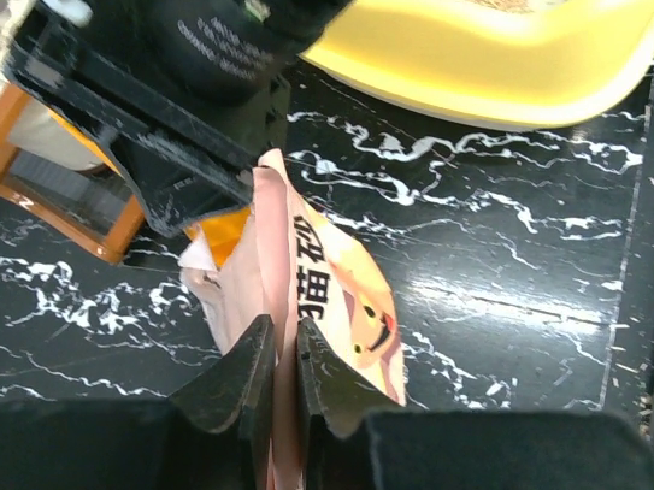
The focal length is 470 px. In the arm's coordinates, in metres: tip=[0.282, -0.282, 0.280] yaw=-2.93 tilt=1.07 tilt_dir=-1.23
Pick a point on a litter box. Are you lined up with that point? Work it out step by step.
Litter box: at (437, 54)
Where the gripper would land if lowered vertically: (284, 327)
Offset right in the picture ≈ 0.066 m
Offset up in the picture ≈ 0.185 m
Picture right, in the arm's axes = (cos(yaw), sin(yaw)) = (cos(-2.93), sin(-2.93)) = (-0.978, -0.210)
Picture up, in the arm's axes = (-sin(yaw), cos(yaw)) = (0.210, -0.978)
Move = offset right · picture right + offset up · picture up = 0.066 · (-0.978, -0.210) + 0.185 · (0.210, -0.978) = (-0.026, -0.195) m
New position = tip + move = (0.282, -0.282) + (-0.026, -0.195) = (0.256, -0.477) m
Distance to move = √((-0.026)² + (-0.195)²) = 0.197 m
Lined up (within 0.02 m)? 0.197 ≥ 0.02, so no
